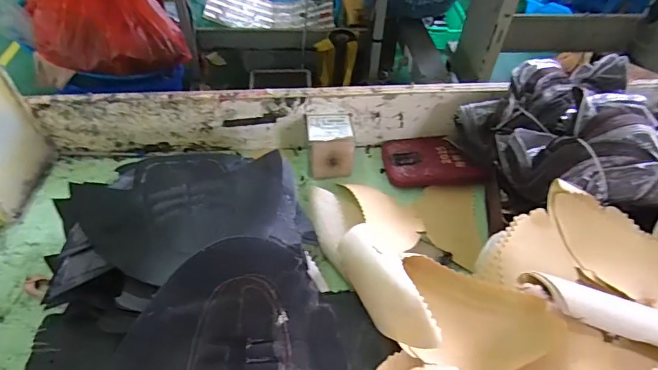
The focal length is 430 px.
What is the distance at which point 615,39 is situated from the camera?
191.8cm

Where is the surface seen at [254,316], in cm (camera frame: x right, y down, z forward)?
(-5.7, 10.2, 33.0)

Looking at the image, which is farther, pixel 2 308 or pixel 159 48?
pixel 159 48

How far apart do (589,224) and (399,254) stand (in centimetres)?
18.5

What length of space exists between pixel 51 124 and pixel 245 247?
13.24 inches

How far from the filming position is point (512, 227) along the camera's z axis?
39.4cm

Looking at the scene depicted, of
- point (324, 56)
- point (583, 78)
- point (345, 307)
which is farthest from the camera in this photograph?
point (324, 56)

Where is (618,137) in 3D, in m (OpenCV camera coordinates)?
(0.274, -0.045, 0.404)

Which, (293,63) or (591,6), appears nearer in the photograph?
(293,63)

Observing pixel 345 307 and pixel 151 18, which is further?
pixel 151 18

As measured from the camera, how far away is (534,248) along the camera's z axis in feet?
1.239

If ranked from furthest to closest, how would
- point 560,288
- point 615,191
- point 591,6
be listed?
point 591,6 → point 615,191 → point 560,288

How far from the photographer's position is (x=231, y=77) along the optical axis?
217.5 cm

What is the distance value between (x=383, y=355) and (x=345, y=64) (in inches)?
62.66

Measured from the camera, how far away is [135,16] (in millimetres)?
1370

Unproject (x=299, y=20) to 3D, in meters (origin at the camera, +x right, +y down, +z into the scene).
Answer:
(-0.140, -0.777, 2.025)

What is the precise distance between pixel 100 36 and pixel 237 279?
131.3 cm

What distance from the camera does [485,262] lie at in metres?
0.382

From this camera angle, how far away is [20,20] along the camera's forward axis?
1.424 metres

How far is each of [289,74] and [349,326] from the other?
1.596m

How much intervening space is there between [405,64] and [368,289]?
159.8 cm

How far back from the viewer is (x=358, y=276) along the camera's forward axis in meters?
0.379

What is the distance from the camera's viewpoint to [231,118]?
0.509m
